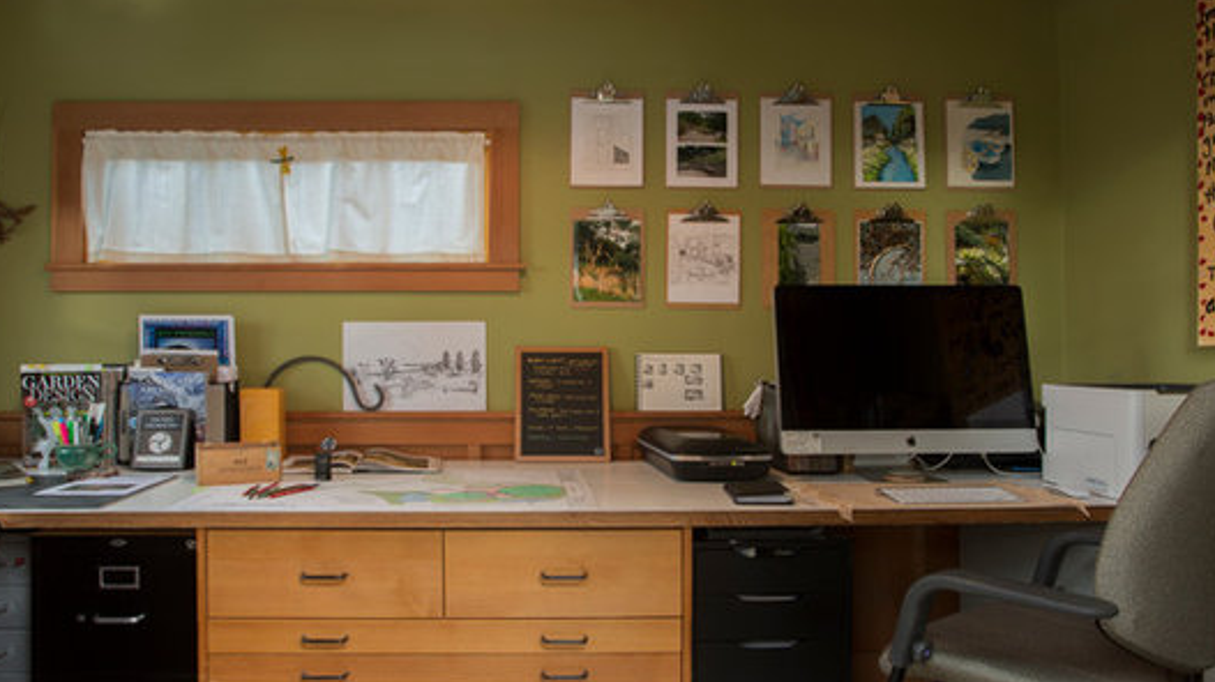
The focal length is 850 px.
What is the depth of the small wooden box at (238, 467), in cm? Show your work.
Opposite edges: (195, 465), (282, 462)
Real span ≈ 23.6 cm
Span in the image = √((282 - 195)² + (465 - 462)²) = 87 px
Distance from the camera = focal length · real span / span in the image = 850 · 23.6 / 87 = 230.6 cm
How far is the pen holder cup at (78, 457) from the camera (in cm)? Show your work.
Opposite edges: (54, 459), (103, 457)
Real span ≈ 14.0 cm
Span in the image = √((103 - 54)² + (459 - 457)²) = 49 px
Distance from the camera = focal length · real span / span in the image = 850 · 14.0 / 49 = 242.9 cm
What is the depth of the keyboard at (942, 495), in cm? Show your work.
Opposite edges: (882, 495), (1017, 496)
Real span ≈ 33.5 cm
Span in the image = √((1017 - 882)² + (496 - 495)²) = 135 px
Distance from the camera = focal length · real span / span in the image = 850 · 33.5 / 135 = 210.9 cm
